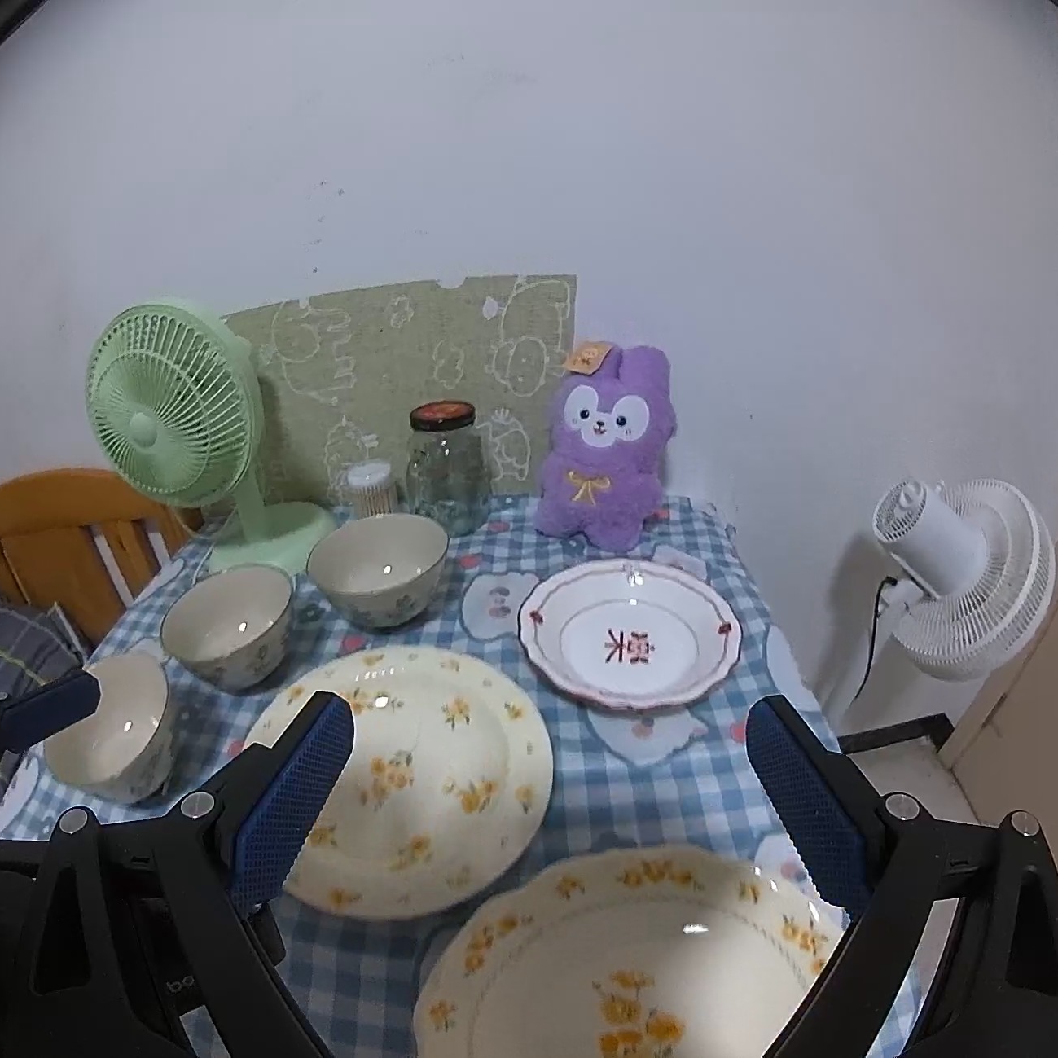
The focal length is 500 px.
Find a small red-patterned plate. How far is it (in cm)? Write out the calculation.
Location: (618, 633)
Endpoints: (519, 621), (738, 649)
Apparent size = √((738 - 519)² + (649 - 621)²) = 221 px
Actual size ≈ 17.1 cm
Depth = focal length · actual size / apparent size = 500 · 17.1 / 221 = 38.7 cm
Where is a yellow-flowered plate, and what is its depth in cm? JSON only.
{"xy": [441, 791], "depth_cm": 28.8}
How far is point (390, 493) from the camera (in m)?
0.561
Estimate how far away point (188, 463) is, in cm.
36.4
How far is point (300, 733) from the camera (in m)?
0.087
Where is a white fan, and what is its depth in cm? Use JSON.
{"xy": [976, 548], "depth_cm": 46.3}
